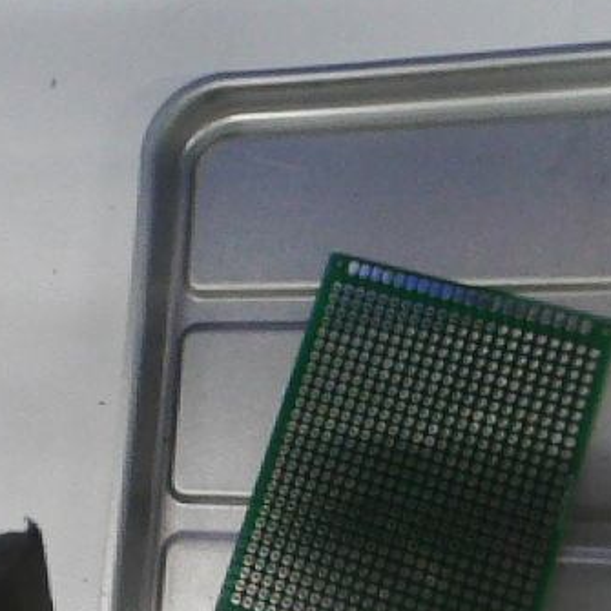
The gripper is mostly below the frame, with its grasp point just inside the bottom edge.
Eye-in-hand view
Q1. Are the gripper and the shallow silver-grey metal tray @ (157, 473) aligned to within 3 centimeters?
A1. No

Q2. Please estimate how far the green perforated circuit board @ (418, 489) lies ahead of the gripper tips along its pointing axis. Roughly is fine. Tell me briefly.
A2. Close to 6 centimeters.

Q3. tcp to the shallow silver-grey metal tray @ (157, 473) along the approach axis, how far
Roughly is fine. Tell me briefly.
A3. Looks like 7 centimeters.

Q4. Operator question: is the green perforated circuit board @ (418, 489) to the gripper's left in this view?
A4. No

